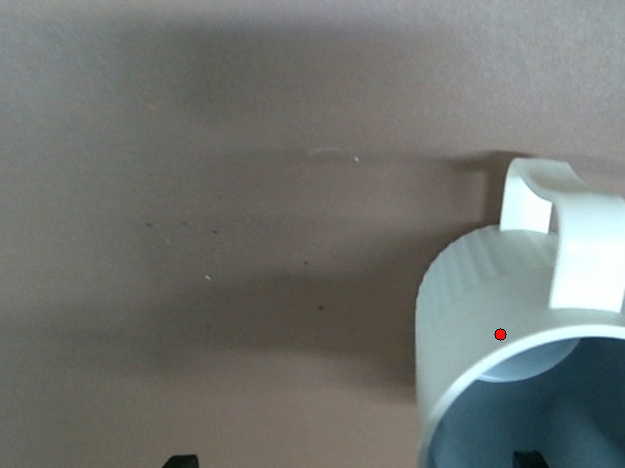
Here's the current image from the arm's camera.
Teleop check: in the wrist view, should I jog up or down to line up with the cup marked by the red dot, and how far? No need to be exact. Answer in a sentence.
Offset is 5 cm up.
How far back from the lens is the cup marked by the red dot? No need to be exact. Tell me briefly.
Estimated at 13 cm.
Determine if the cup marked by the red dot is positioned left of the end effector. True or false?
False.
